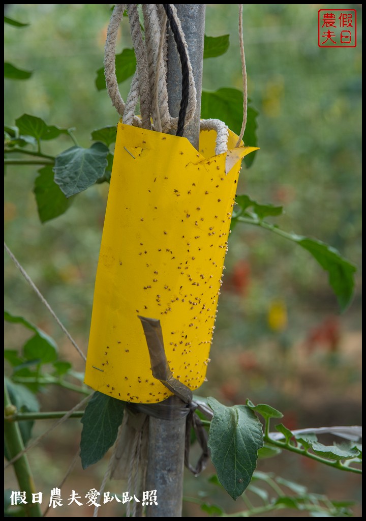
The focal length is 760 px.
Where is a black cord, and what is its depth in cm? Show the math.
Location: (183, 69)
Edge pixels: (169, 3), (182, 135)
Span in the image = √((182 - 169)² + (135 - 3)²) = 133 px
Actual span ≈ 9.9 cm
Distance from the camera = focal length · actual span / span in the image = 760 · 9.9 / 133 = 56.6 cm
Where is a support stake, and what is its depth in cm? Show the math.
Location: (175, 430)
Edge pixels: (164, 514), (190, 3)
Span in the image = √((190 - 164)² + (514 - 3)²) = 512 px
Actual span ≈ 43.7 cm
Distance from the camera = focal length · actual span / span in the image = 760 · 43.7 / 512 = 64.9 cm
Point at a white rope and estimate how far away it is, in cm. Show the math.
Location: (243, 79)
Edge pixels: (239, 144), (241, 3)
Span in the image = √((241 - 239)² + (144 - 3)²) = 141 px
Actual span ≈ 11.1 cm
Distance from the camera = focal length · actual span / span in the image = 760 · 11.1 / 141 = 59.8 cm
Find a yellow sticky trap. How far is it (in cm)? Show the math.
Location: (159, 259)
Edge pixels: (134, 400), (183, 138)
Span in the image = √((183 - 134)² + (400 - 138)²) = 267 px
Actual span ≈ 21.1 cm
Distance from the camera = focal length · actual span / span in the image = 760 · 21.1 / 267 = 60.1 cm
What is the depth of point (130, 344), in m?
0.612
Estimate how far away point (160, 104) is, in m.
0.584
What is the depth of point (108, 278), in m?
0.614
